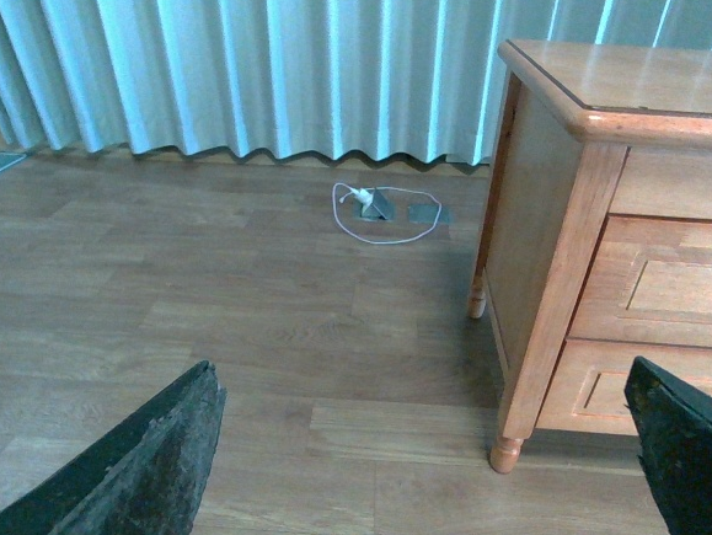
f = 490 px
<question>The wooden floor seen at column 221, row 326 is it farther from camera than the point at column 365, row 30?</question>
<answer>no</answer>
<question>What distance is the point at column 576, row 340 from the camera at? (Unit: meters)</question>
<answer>around 0.52 m</answer>
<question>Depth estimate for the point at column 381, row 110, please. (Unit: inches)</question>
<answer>around 63 in</answer>
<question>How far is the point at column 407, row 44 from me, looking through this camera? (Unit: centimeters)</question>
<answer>around 152 cm</answer>
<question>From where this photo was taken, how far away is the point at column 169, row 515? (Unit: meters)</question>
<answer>around 0.08 m</answer>
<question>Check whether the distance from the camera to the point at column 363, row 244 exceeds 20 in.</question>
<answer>yes</answer>
